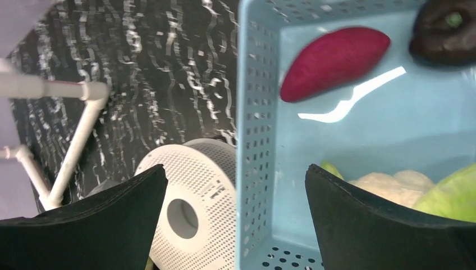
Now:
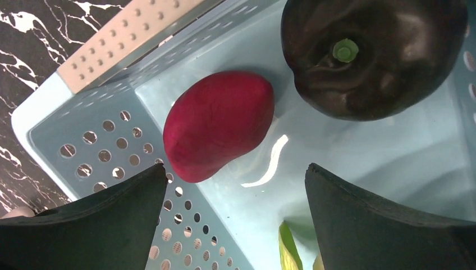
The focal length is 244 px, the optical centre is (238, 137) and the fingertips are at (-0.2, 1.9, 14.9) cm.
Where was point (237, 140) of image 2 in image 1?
[350, 71]
